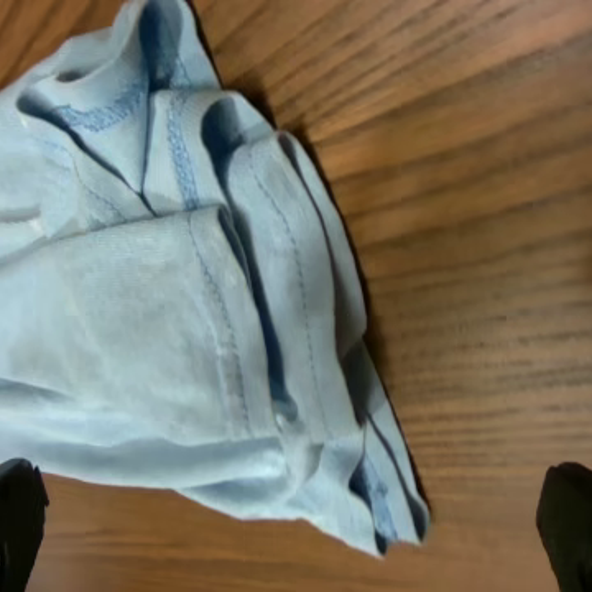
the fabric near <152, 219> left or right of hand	left
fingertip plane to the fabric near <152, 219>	8.3 cm
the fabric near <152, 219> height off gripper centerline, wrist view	up 2.5 cm
